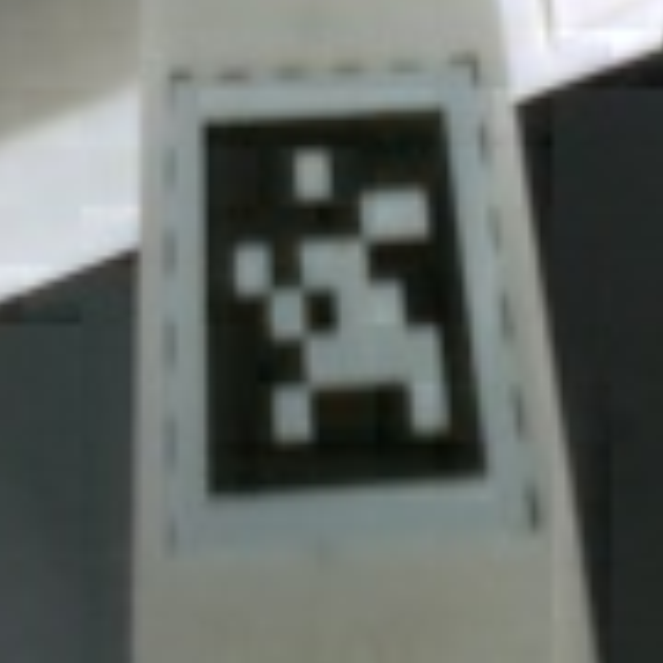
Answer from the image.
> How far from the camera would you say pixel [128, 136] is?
Roughly 0.177 m from the viewpoint.
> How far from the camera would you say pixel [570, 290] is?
Roughly 0.246 m from the viewpoint.
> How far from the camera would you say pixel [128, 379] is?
Roughly 0.257 m from the viewpoint.
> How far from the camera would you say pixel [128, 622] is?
Roughly 0.306 m from the viewpoint.
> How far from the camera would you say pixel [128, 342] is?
Roughly 0.250 m from the viewpoint.
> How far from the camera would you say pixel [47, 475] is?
Roughly 0.273 m from the viewpoint.
